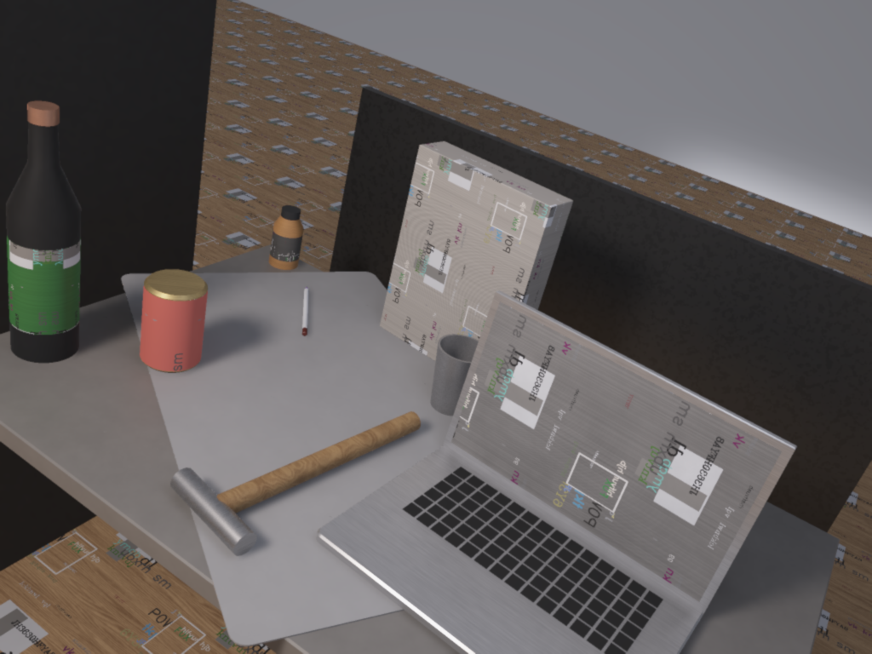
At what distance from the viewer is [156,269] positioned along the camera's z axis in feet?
4.744

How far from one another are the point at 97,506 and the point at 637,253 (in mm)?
842

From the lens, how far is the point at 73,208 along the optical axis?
2.972 ft

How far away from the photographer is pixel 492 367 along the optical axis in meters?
0.923

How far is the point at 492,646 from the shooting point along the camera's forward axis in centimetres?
73.9

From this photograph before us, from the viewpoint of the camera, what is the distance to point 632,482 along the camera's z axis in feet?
2.798

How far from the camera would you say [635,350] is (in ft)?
4.302

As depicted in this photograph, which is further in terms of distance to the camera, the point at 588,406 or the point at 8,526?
the point at 8,526

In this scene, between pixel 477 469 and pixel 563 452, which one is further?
pixel 477 469

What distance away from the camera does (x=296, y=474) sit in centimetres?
86.5

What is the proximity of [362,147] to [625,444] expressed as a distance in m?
0.835

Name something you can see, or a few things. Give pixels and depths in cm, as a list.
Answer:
- bottle (286,239): 128.9 cm

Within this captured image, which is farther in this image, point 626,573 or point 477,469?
point 477,469

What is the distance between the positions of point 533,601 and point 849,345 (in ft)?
2.099

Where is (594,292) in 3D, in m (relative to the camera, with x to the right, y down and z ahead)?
(0.257, -0.056, 1.318)

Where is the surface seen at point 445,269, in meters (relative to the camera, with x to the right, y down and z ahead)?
(0.013, -0.079, 1.114)

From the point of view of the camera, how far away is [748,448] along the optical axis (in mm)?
777

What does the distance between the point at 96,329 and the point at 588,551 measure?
673 millimetres
